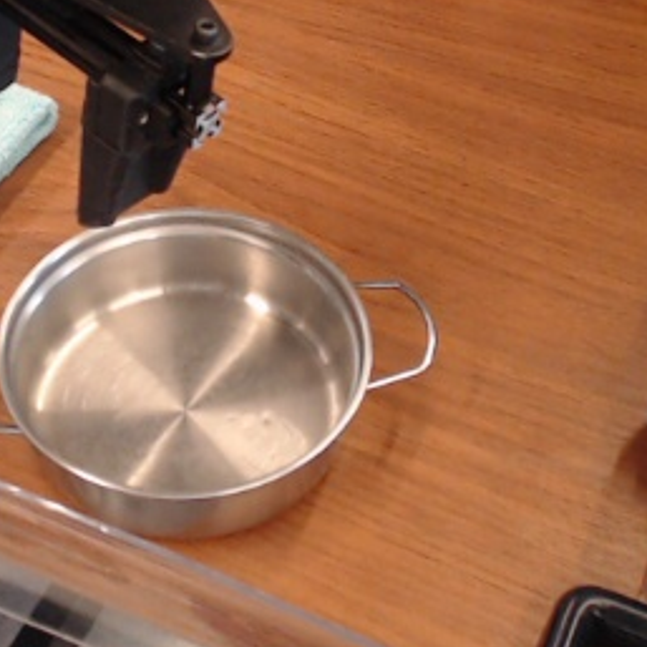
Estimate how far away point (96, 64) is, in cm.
35.4
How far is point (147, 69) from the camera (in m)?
0.34
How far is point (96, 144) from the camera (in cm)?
35.1
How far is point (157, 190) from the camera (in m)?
0.38
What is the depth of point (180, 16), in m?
0.33
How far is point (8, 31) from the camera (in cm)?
39.8
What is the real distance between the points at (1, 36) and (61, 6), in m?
0.04
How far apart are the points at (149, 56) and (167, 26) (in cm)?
1.2
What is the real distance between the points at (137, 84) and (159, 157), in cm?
4.2
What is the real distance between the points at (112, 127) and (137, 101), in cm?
1.1
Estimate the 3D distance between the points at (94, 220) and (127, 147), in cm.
3.1
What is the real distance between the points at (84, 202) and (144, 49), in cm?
4.7
